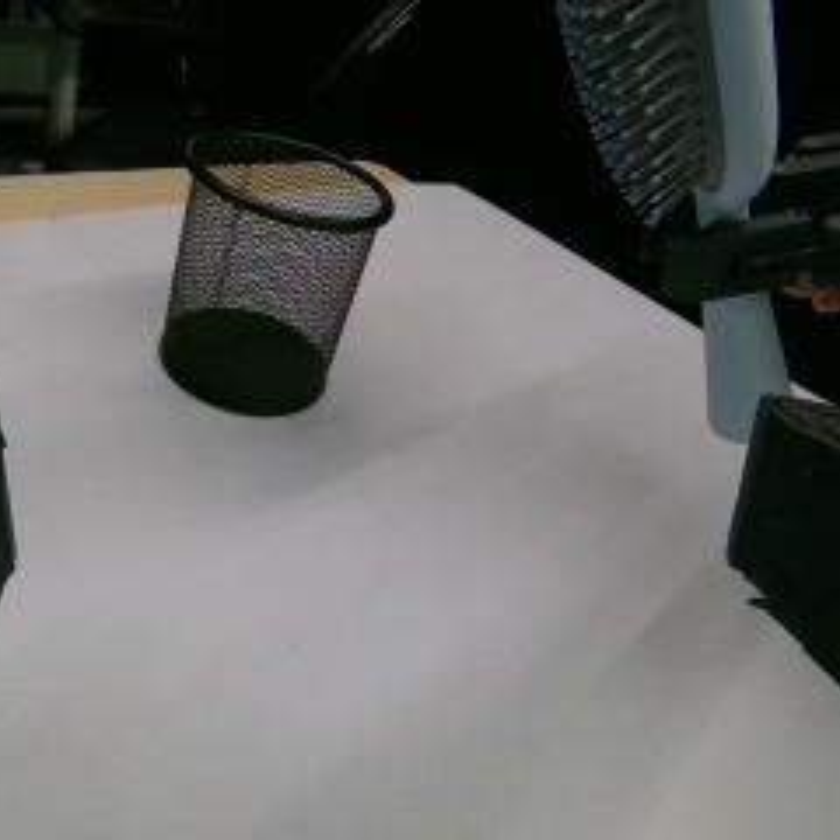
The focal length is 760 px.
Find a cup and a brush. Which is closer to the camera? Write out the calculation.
Cup: pixel (288, 215), depth ≈ 28.3 cm
Brush: pixel (670, 57), depth ≈ 19.0 cm
Comparison: 19.0 < 28.3
Answer: brush
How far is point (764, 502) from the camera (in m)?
0.09
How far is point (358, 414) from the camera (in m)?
0.37
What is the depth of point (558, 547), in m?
0.33
